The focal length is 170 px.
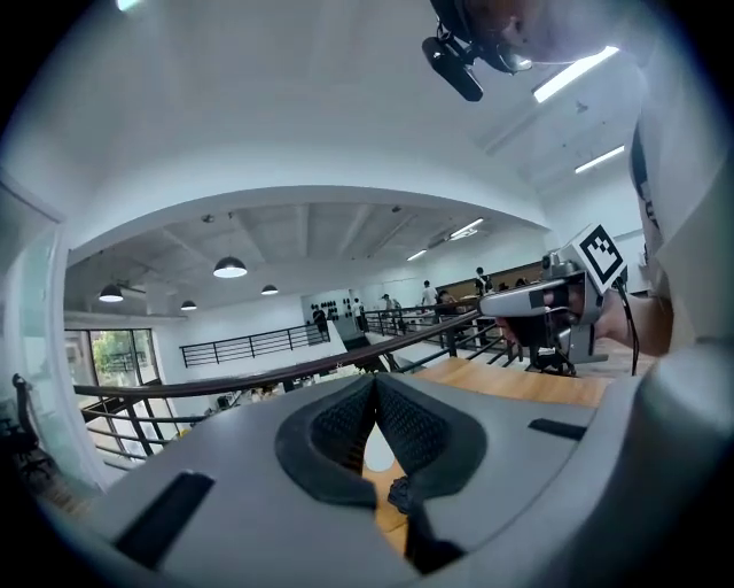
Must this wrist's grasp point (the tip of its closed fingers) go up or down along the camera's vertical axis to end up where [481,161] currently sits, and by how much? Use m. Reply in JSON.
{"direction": "up", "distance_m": 2.185}

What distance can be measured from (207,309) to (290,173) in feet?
23.475

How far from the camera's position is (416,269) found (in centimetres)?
822.6

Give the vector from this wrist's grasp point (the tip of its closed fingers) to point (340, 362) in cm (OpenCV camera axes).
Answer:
(-17.4, 40.4, 93.4)

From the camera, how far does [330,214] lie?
411.5 centimetres

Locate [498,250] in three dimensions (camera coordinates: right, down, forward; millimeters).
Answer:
(4559, -1365, 5042)

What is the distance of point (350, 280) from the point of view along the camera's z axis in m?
7.289

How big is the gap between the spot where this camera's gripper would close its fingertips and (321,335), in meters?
7.372

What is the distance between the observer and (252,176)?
0.962 meters

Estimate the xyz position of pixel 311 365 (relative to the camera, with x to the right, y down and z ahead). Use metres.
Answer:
(-0.339, 0.467, 0.994)

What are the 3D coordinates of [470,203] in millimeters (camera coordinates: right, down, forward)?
(1245, -1033, 1749)

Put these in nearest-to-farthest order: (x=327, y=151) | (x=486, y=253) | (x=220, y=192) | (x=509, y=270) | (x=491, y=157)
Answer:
(x=220, y=192), (x=327, y=151), (x=491, y=157), (x=509, y=270), (x=486, y=253)

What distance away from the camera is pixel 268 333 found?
20.001 ft

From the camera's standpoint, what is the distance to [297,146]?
111.0cm

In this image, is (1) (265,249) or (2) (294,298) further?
(2) (294,298)

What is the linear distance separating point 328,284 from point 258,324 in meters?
3.239

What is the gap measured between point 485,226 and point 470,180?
4.413 meters

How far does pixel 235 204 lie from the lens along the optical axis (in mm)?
1025

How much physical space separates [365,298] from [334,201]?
5993mm

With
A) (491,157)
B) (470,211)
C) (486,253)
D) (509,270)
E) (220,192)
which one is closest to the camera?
(220,192)

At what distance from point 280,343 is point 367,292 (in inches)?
163.55

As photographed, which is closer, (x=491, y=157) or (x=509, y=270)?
(x=491, y=157)

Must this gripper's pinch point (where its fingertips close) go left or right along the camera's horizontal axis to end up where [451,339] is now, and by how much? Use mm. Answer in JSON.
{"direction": "right", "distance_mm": 730}

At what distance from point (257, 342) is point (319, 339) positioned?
8.214 ft

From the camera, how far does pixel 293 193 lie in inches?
44.22

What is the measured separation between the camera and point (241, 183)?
3.049 ft

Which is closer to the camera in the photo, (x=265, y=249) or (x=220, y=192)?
(x=220, y=192)
